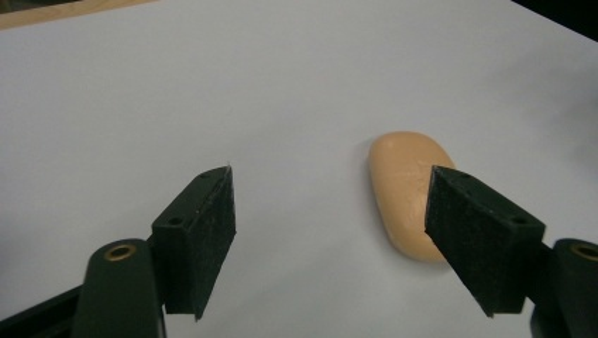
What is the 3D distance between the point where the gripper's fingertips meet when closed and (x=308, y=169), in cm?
10.1

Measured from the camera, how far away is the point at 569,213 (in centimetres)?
21.0

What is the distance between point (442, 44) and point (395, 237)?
0.823 ft

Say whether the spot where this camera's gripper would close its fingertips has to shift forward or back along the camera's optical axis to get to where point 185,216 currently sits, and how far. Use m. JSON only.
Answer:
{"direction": "back", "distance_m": 0.043}

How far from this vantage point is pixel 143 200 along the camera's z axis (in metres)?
0.190

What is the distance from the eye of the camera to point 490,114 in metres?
0.265

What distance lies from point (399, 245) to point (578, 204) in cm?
14.7

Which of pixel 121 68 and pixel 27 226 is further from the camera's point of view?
pixel 121 68

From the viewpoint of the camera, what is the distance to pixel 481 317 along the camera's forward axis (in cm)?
16.5

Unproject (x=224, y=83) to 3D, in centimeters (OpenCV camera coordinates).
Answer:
(-6.3, -7.3, 26.0)

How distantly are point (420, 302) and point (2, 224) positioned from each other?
241mm

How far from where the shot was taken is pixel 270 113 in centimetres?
24.4

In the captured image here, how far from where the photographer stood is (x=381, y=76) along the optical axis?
0.931 ft

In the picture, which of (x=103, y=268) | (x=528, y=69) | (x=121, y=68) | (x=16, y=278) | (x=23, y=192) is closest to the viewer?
(x=103, y=268)

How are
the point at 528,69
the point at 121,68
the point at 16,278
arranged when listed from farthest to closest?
the point at 528,69, the point at 121,68, the point at 16,278

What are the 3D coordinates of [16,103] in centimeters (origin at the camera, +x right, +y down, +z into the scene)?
(-21.4, -5.0, 23.0)

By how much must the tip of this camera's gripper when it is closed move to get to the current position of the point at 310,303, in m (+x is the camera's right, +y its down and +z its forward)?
(-0.003, 0.064, 0.049)

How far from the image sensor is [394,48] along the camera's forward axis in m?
0.314

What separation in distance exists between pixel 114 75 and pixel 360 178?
0.220 meters

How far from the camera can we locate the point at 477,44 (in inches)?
13.09

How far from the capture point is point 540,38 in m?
0.350

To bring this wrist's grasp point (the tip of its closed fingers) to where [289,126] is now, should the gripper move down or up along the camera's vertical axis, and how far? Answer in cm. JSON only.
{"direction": "up", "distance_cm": 4.1}

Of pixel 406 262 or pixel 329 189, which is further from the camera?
pixel 329 189

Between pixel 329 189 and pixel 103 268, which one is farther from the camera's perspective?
pixel 329 189

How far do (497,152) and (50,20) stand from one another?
0.425m

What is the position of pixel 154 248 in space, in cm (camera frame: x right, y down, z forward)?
(-3.2, 1.8, 6.8)

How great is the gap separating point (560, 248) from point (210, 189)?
0.082m
